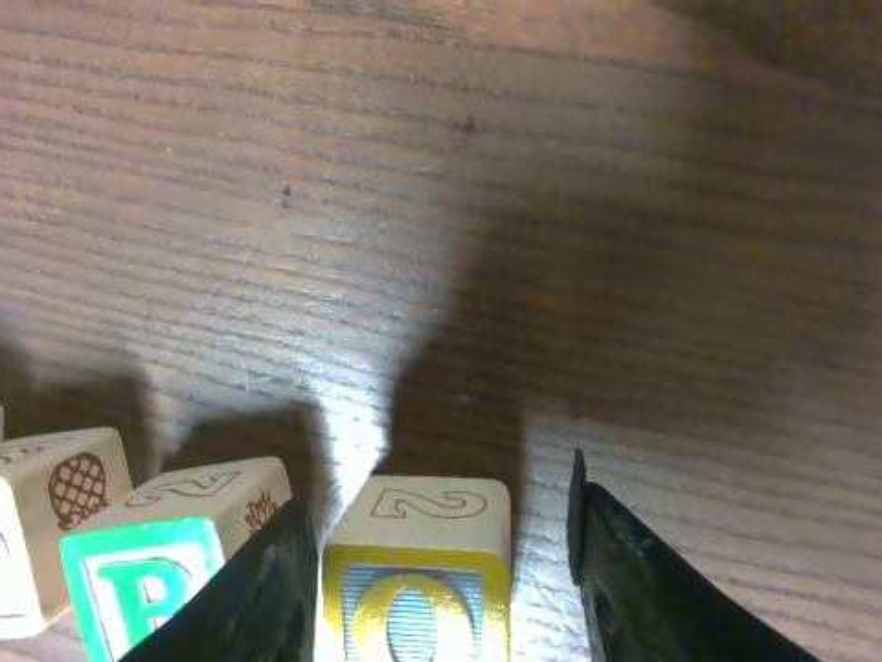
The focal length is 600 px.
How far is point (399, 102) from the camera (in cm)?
11.4
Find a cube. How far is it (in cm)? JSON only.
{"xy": [419, 545], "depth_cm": 9.2}
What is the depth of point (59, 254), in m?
0.127
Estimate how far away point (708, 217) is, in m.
0.109
